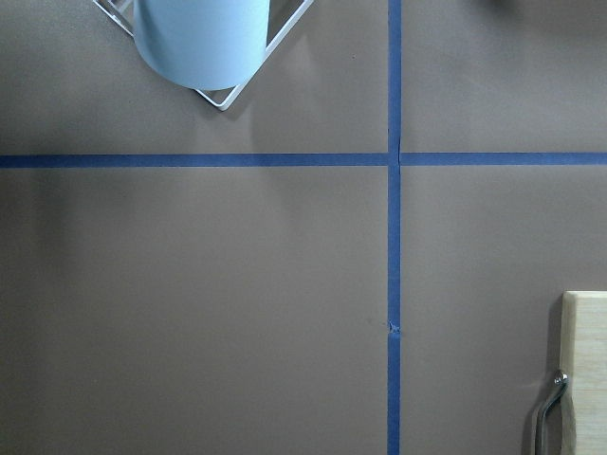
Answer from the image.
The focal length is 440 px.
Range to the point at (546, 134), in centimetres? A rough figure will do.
34 cm.
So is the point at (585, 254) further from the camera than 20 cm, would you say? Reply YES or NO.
YES.
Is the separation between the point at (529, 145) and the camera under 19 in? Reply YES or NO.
YES.
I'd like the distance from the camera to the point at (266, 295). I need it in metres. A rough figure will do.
0.34 m.
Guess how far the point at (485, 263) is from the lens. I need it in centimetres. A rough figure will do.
34 cm.
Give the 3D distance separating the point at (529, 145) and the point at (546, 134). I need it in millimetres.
16 mm.
